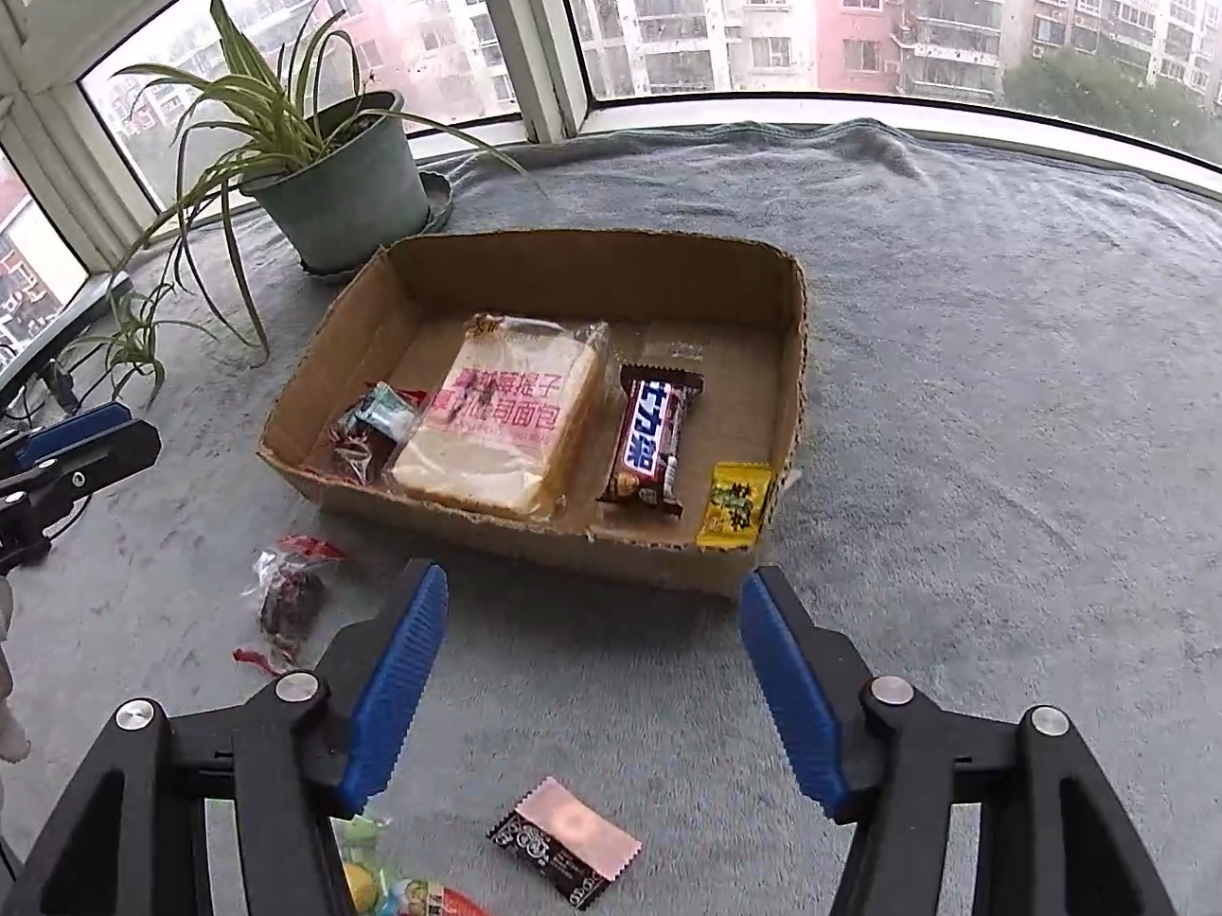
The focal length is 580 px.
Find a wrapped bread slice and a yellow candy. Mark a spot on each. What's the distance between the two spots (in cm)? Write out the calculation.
Wrapped bread slice: pixel (505, 424), depth ~ 27.3 cm
Yellow candy: pixel (737, 504), depth ~ 25.3 cm
Gap in the image plane ~ 11.1 cm
Depth gap = 27.3 - 25.3 = 2.0 cm
Total distance = sqrt(gap in the image plane**2 + depth gap**2) = sqrt(11.1**2 + 2.0**2) = 11.3 cm
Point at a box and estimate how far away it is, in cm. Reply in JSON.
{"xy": [548, 542], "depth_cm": 22.1}
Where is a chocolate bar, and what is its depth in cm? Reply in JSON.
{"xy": [652, 438], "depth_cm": 26.5}
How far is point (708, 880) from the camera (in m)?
0.173
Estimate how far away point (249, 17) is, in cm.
44.1
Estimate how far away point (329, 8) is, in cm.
44.0
